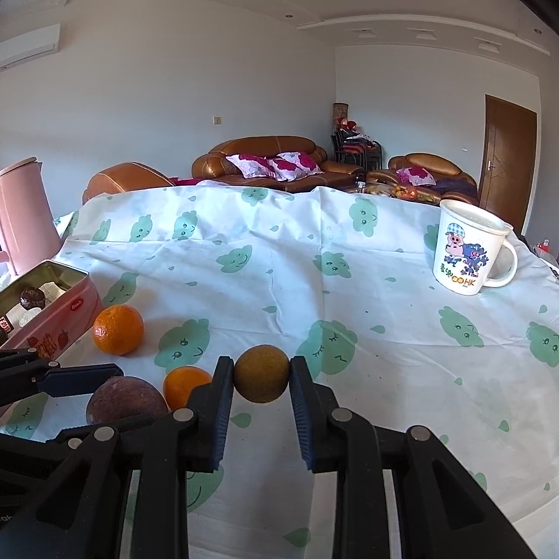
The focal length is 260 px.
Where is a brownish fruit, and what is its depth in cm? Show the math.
Pixel: (261, 369)
Edges: (261, 345), (261, 403)
Span in pixels = 403 - 345 = 58 px
True span ~ 2.7 cm
Distance from the camera = focal length * true span / span in pixels = 260 * 2.7 / 58 = 12.1 cm
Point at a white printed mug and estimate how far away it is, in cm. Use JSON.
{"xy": [471, 235], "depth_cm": 21.4}
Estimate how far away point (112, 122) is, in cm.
175.9
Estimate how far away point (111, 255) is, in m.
0.379
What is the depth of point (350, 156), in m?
3.465
